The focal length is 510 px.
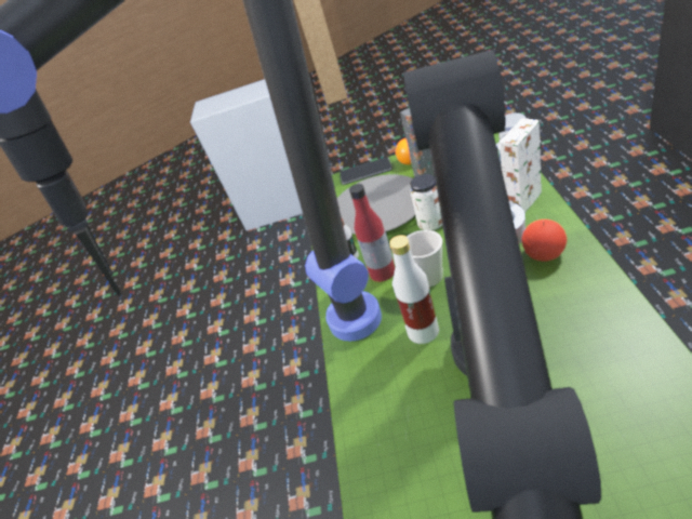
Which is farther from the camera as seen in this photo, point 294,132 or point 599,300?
point 599,300

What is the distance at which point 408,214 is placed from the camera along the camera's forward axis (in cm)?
124.8

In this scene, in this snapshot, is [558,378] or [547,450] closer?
[547,450]

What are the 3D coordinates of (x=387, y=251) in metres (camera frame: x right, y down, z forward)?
(0.088, -0.017, 1.080)

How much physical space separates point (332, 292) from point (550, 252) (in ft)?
1.418

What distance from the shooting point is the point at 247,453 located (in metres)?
1.866

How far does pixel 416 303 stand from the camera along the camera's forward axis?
895 mm

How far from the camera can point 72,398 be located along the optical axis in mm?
2322

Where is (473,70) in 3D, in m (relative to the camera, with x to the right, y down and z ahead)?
(0.160, -0.237, 0.645)

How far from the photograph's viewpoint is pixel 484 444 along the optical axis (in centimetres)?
47.5

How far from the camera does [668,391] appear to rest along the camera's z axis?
77.5 cm

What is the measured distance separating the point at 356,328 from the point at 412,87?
0.492m

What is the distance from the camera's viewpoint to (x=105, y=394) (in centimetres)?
228.6

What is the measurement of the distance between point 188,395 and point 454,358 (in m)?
1.567

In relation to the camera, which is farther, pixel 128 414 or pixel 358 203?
pixel 128 414

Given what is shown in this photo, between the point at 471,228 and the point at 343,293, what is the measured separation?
40.0 cm

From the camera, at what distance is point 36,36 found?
53.1cm
